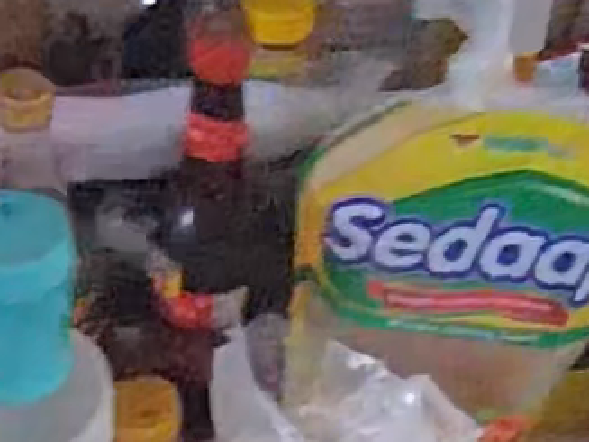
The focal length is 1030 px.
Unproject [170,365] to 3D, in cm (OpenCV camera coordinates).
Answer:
(-7.6, 8.8, 61.9)

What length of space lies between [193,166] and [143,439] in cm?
16.9

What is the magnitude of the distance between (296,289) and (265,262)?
0.03m

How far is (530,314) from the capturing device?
1.860 ft

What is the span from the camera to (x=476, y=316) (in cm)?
57.0

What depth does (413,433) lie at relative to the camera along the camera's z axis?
20.77 inches

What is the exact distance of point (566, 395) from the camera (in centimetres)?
65.5

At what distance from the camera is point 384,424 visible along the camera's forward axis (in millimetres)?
506

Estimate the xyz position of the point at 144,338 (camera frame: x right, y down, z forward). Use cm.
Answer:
(-8.9, 7.0, 60.9)

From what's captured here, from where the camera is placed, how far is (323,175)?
52.5cm

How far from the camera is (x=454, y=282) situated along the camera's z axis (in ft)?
1.82

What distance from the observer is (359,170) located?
1.708 feet

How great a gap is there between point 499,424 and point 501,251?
123 millimetres

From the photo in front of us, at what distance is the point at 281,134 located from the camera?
59.7 centimetres

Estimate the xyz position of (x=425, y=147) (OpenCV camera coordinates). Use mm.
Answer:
(65, -36, 512)
